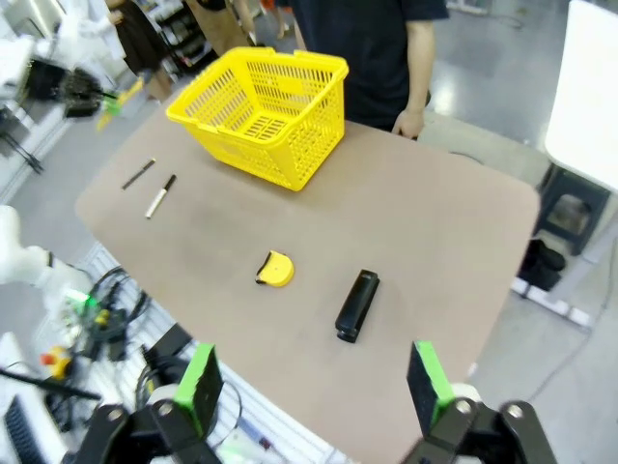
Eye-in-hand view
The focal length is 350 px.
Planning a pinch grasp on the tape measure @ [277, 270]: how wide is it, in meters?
My estimate is 0.059 meters.
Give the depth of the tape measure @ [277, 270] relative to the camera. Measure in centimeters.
Roughly 62.5 centimeters from the viewpoint.
